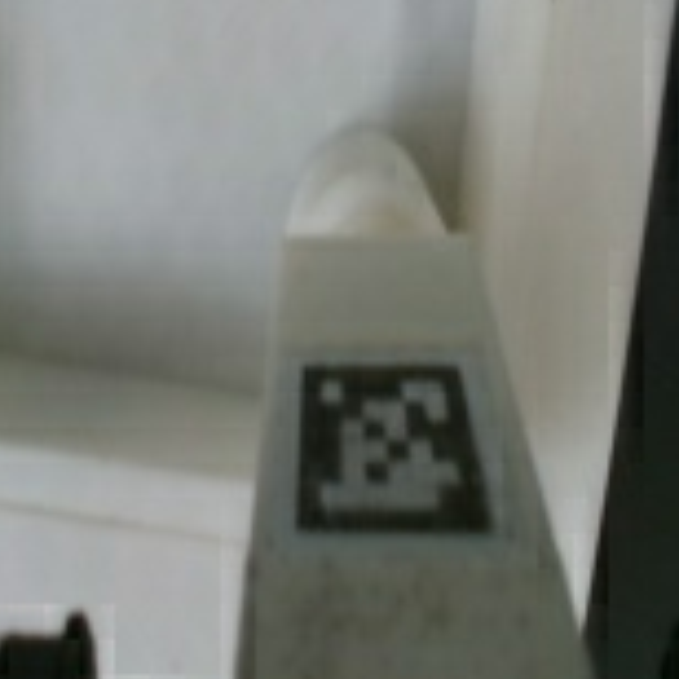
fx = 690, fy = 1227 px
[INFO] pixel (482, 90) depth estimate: 13.2 cm
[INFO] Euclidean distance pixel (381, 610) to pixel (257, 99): 8.8 cm
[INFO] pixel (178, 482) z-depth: 12.9 cm
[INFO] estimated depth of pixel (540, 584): 6.6 cm
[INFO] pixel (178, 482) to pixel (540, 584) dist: 7.9 cm
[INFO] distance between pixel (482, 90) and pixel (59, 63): 8.3 cm
